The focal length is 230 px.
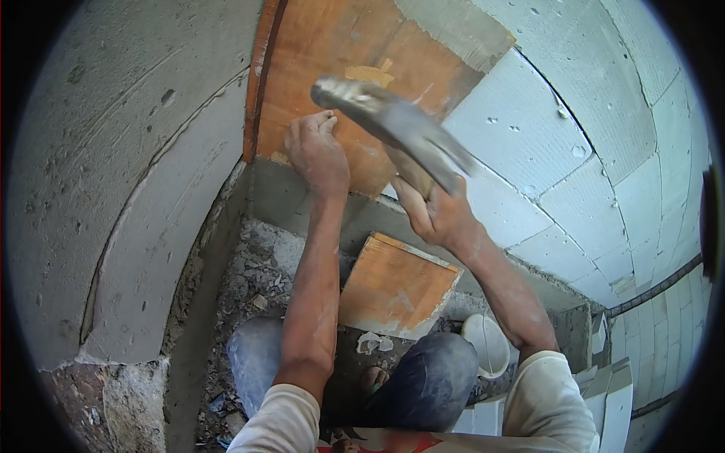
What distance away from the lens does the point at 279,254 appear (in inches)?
27.01

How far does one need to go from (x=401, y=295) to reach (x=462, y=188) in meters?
0.52

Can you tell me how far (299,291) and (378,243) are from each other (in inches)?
14.37

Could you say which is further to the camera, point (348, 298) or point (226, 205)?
point (348, 298)

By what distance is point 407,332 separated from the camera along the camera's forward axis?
0.73 metres

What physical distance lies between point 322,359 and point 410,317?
0.50 meters

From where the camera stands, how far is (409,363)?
31.9 cm

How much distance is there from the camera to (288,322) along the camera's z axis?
28.5cm

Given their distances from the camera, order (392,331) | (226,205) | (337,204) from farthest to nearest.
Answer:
(392,331) > (226,205) > (337,204)

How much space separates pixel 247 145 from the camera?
387mm

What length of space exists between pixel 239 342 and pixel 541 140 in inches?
23.89

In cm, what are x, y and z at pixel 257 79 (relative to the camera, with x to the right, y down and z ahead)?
(-15.5, -21.3, 26.5)

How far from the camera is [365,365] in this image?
637 millimetres

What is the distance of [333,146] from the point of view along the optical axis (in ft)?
1.05

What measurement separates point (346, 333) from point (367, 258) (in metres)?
0.26

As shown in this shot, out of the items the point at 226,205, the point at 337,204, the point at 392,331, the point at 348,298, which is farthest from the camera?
the point at 392,331

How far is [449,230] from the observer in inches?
10.02

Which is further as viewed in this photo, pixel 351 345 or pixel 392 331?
pixel 392 331

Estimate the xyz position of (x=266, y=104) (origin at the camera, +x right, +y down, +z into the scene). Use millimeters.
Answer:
(-170, -210, 341)

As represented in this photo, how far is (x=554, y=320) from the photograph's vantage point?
1.13 meters

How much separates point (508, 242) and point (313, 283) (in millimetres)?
578

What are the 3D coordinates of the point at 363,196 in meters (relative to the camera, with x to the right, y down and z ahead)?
(0.000, -0.064, 0.521)
